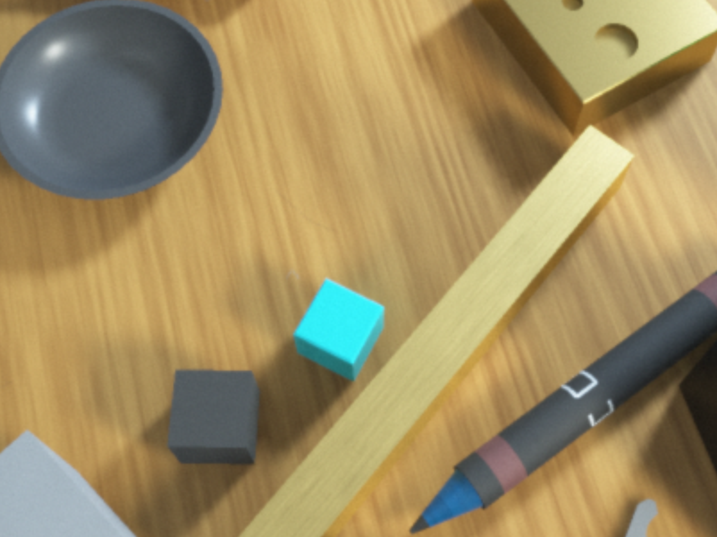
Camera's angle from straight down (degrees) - 22 degrees
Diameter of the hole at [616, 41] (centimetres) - 1.5 cm
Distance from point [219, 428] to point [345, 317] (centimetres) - 5.1 cm
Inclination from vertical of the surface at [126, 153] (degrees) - 90 degrees
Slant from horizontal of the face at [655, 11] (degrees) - 0 degrees
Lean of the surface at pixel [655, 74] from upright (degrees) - 1 degree
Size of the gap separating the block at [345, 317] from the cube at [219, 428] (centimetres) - 1.7 cm
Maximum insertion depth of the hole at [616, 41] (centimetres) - 0.4 cm
